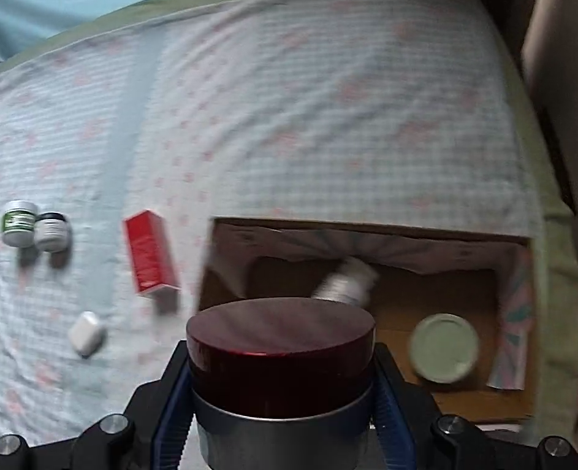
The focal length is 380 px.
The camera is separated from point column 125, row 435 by 0.07 metres.
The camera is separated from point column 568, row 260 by 0.39 metres.
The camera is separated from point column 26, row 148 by 0.60 metres.
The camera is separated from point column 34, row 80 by 0.67 metres.
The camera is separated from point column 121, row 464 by 0.06 metres.
